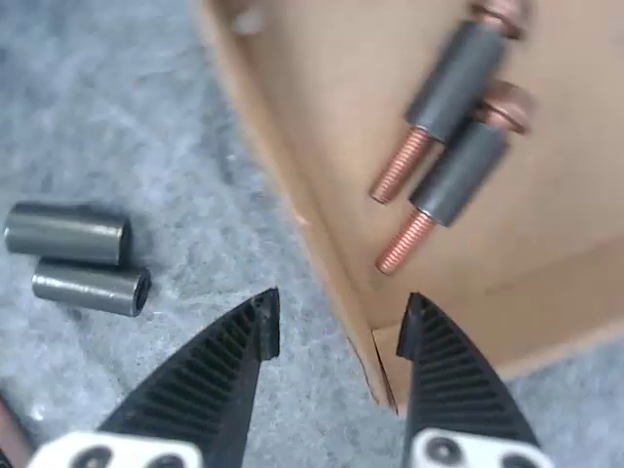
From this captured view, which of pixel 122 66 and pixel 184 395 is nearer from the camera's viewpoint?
pixel 184 395

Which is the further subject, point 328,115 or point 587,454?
point 587,454

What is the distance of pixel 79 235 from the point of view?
0.156m

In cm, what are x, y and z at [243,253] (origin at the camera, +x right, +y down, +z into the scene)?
(-2.6, 0.9, 17.7)

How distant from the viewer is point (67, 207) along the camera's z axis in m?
0.161

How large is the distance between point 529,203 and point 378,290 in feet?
0.238

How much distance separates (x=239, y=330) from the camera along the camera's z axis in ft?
0.367

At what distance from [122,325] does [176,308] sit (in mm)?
22

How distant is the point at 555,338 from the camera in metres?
0.154

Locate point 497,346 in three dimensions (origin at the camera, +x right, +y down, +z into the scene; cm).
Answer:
(6.8, 4.2, 16.0)

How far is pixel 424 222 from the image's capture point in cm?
17.3

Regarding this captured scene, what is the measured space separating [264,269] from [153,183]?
0.178 feet

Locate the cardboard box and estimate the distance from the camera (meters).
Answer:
(331, 88), 0.161 meters

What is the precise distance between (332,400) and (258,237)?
86 mm

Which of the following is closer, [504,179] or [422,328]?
[422,328]

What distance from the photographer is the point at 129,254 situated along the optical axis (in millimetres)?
171

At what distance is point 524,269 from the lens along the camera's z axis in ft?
0.640

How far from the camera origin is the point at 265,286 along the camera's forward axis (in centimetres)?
18.2
